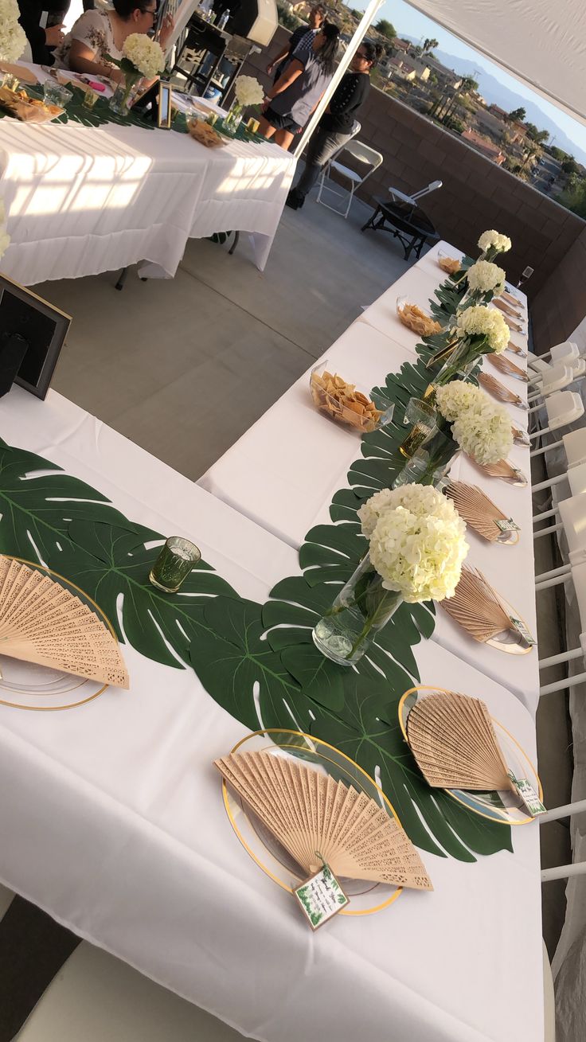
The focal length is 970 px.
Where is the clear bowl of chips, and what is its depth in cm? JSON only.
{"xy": [349, 401], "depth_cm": 213.3}
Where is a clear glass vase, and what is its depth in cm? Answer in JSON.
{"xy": [356, 616], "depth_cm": 143.4}
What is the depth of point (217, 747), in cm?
122.6
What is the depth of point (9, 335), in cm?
149.6
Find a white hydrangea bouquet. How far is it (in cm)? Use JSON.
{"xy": [394, 566], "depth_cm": 128.7}
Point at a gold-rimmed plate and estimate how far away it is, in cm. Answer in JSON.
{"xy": [272, 847], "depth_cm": 114.7}
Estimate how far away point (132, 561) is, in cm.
140.2
